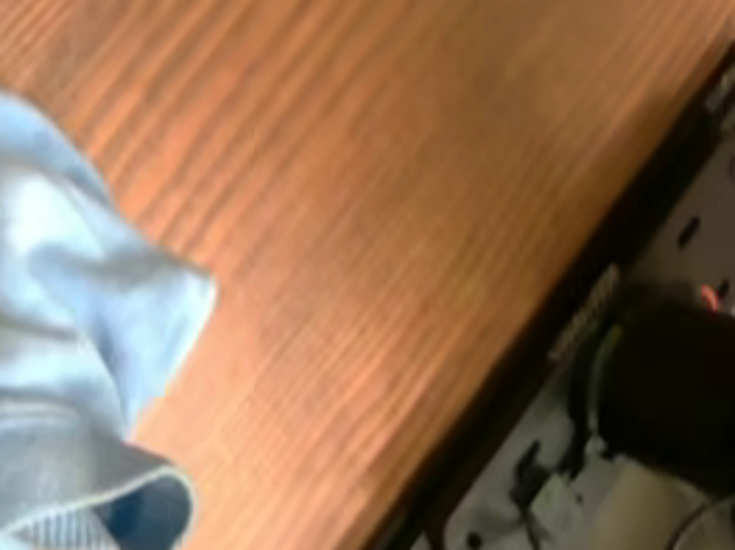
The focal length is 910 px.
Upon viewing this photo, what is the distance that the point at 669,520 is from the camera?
0.309 metres

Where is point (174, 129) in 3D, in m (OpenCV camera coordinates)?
(-0.054, -0.041, 0.249)

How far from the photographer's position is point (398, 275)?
315mm

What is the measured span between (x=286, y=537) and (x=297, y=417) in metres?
0.044

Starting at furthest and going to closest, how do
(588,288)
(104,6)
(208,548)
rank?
(588,288) → (208,548) → (104,6)

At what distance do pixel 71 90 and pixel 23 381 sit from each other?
77mm

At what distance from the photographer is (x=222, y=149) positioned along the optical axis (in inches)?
10.26

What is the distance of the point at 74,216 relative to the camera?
0.223 m

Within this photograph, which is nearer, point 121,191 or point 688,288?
point 121,191

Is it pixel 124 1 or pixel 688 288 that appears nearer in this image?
pixel 124 1

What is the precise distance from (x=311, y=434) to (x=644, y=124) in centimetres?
18.9

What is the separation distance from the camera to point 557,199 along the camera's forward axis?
1.181ft

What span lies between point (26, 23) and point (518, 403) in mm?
212

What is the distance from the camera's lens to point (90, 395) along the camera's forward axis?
0.719 ft

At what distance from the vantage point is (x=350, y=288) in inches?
11.93

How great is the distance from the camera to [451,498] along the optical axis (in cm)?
32.7

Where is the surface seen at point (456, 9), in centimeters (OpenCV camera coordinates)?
(2.8, -8.8, 30.6)

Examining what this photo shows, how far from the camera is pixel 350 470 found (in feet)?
1.055

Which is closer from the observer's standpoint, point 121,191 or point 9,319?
point 9,319

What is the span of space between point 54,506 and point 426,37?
0.617 feet

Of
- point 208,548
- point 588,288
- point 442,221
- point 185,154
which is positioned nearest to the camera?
point 185,154

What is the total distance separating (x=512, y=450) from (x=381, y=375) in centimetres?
5.5

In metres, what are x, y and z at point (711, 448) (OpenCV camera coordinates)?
(0.105, 0.054, 0.296)
